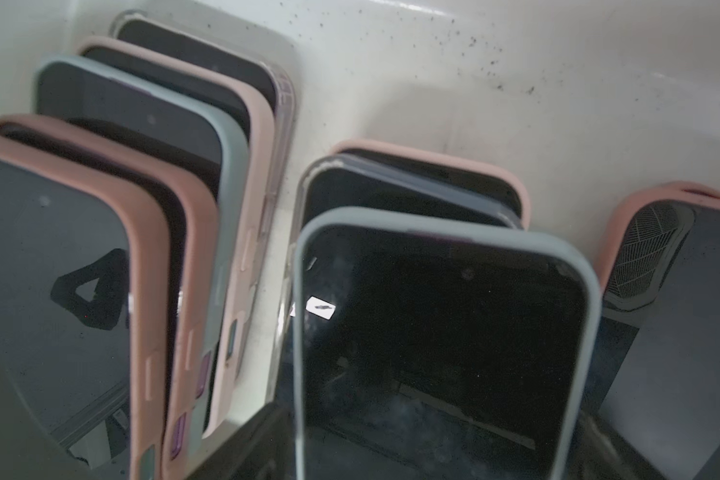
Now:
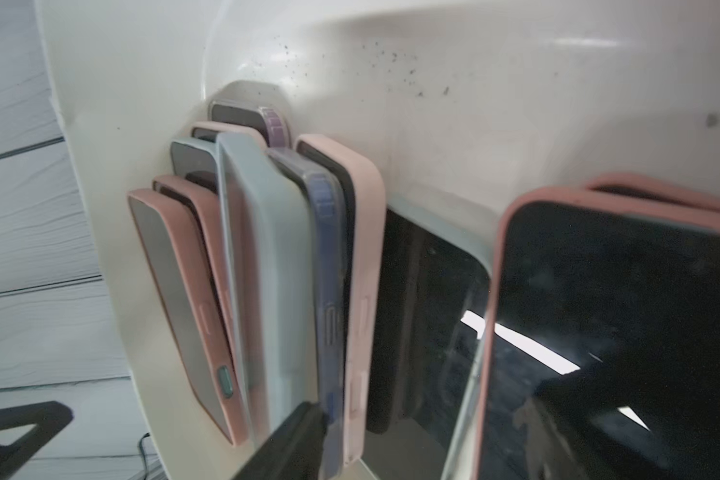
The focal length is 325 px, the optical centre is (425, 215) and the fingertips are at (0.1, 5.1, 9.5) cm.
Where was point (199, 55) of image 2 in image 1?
out of view
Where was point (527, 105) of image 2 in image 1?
[614, 119]
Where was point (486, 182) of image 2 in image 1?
[560, 180]
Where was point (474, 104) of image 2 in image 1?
[561, 108]
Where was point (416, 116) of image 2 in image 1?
[490, 108]
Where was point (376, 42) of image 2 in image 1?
[452, 19]
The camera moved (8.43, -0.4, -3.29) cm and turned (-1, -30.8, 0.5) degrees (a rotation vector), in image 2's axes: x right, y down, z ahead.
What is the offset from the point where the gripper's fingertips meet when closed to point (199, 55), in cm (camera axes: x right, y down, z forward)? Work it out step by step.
In image 1: out of view, so can't triangulate
Depth by eye ≈ 17.7 cm
Right of the camera ≈ -12.3 cm
Down from the camera ≈ -8.2 cm
Offset = (right, down, depth) − fingertips = (-12.3, -8.2, 17.7) − (0.1, 5.1, 9.5) = (-12.4, -13.3, 8.2) cm
Between the fingers? no
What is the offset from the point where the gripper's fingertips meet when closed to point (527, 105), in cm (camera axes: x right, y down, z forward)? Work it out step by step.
In image 1: (614, 119)
Lens distortion: small
Corrected for the turn = (614, 119) rotated by (1, 30.8, -0.5) degrees = (1013, 30)
Disparity in x = 1013 − 527 = 486 px
Pixels from centre = 1013 − 425 = 588 px
Depth = (focal length × move right − pixels from centre × move ahead) ÷ disparity = (325 × 8.43 − 588 × (-3.29)) ÷ 486 = (2739.75 − (-1934.52)) ÷ 486 = 4674.27 ÷ 486 = 9.6 cm
Right of the camera ≈ 3.0 cm
Down from the camera ≈ -3.0 cm
Offset = (right, down, depth) − fingertips = (3.0, -3.0, 9.6) − (0.1, 5.1, 9.5) = (2.9, -8.1, 0.1) cm
Between the fingers? no
